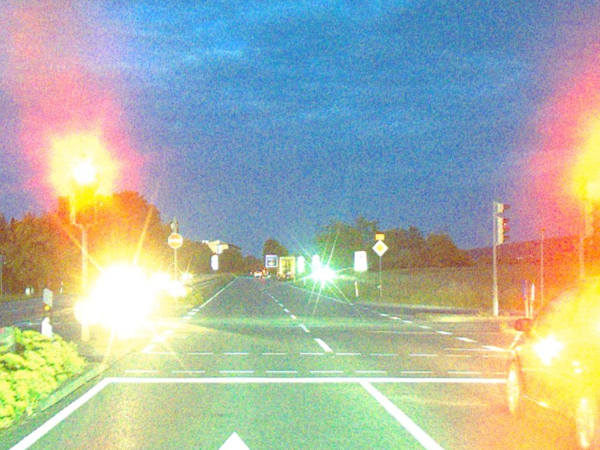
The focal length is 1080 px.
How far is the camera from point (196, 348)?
21151 mm

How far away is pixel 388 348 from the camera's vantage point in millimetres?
21902

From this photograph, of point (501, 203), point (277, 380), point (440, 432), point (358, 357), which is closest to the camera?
point (440, 432)

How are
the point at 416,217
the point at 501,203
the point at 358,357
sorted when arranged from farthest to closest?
the point at 416,217
the point at 501,203
the point at 358,357

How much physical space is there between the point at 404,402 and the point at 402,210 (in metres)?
44.4

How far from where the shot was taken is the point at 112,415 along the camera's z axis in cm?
1111

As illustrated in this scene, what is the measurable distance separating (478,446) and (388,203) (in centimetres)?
4749

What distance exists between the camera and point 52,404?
38.6 ft

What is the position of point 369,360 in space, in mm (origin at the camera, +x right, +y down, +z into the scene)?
(1181, 2195, 18256)

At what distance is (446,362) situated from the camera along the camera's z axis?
1844 cm

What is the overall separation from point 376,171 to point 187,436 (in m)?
47.6

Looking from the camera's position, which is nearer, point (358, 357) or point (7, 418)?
point (7, 418)

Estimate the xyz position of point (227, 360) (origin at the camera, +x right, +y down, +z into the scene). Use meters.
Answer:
(-1.22, 2.19, 18.14)

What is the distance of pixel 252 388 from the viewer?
13792 millimetres

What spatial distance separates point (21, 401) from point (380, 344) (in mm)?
13342

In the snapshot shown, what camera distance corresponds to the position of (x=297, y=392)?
44.2 feet

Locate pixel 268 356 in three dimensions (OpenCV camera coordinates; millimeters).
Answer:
(-554, 2219, 18966)

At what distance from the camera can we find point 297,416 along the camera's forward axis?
37.0ft

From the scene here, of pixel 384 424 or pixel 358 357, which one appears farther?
pixel 358 357

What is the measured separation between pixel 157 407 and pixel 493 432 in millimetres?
3752

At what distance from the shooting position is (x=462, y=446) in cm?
942

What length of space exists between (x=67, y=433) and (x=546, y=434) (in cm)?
447

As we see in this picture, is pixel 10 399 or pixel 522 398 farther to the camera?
pixel 522 398
